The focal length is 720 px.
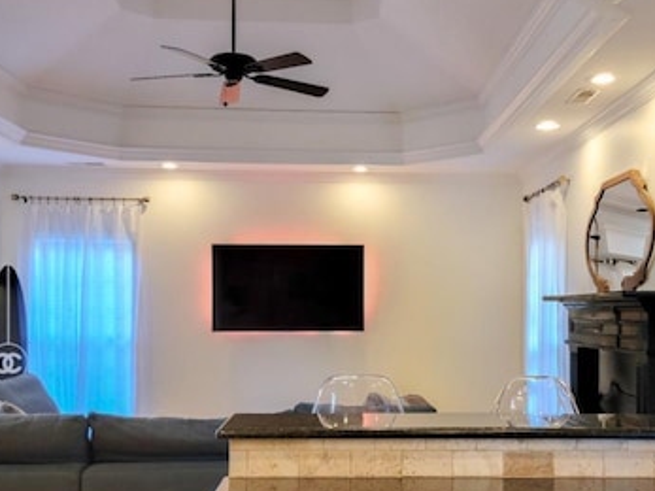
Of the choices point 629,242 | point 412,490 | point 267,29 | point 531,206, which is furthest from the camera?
point 531,206

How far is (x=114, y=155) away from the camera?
244 inches

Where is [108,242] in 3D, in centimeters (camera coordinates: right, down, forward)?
(-194, -1, 663)

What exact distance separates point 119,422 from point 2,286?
11.1 ft

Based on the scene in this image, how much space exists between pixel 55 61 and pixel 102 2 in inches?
31.1

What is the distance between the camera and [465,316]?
668cm

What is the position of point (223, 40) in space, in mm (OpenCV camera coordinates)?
(-720, -1433, 5325)

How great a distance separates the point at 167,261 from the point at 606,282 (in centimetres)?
393

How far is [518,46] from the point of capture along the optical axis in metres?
4.49

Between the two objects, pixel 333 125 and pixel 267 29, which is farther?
pixel 333 125

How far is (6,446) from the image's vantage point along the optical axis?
138 inches

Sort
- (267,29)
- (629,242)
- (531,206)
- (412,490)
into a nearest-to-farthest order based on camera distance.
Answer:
(412,490)
(629,242)
(267,29)
(531,206)

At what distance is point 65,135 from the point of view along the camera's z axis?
5.97m

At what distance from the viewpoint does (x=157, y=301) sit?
669 cm

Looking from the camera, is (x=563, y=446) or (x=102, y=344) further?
(x=102, y=344)

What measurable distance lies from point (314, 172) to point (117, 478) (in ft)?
12.4

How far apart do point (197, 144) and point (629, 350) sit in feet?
12.8

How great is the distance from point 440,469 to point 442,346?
476cm

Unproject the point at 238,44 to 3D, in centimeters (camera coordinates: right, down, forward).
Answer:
(-62, -142, 537)

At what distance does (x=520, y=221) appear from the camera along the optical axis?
673cm

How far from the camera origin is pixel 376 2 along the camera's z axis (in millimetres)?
4975

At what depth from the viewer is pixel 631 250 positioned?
417 centimetres

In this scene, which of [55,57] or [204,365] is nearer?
[55,57]
